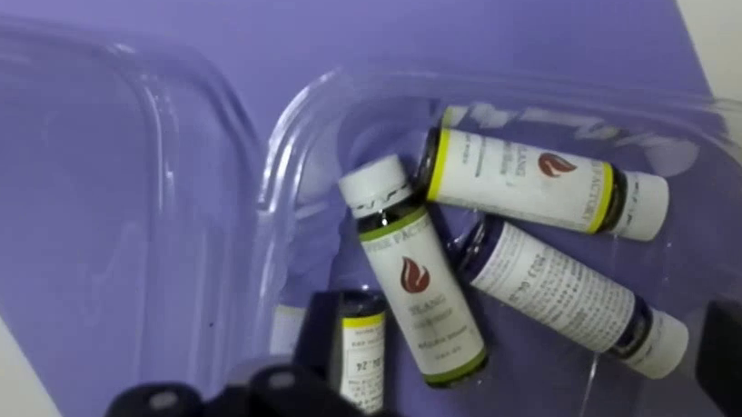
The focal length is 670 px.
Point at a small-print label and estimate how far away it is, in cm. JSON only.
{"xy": [568, 291], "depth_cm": 21.5}
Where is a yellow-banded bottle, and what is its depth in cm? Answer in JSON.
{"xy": [516, 179], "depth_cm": 20.8}
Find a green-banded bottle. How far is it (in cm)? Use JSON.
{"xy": [421, 295], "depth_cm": 21.8}
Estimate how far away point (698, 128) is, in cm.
22.8
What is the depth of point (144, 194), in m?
0.237
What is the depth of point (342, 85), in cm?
22.7
